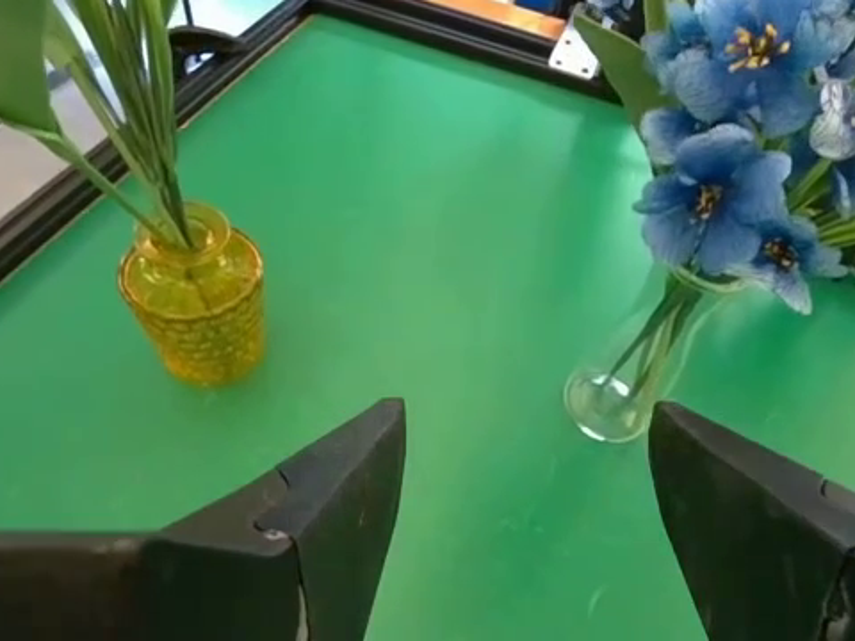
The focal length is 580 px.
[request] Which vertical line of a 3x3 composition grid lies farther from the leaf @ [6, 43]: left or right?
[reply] right
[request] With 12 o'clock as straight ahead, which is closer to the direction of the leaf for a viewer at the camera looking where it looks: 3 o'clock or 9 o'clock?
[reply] 9 o'clock
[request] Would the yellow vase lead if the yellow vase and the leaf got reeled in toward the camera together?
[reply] no
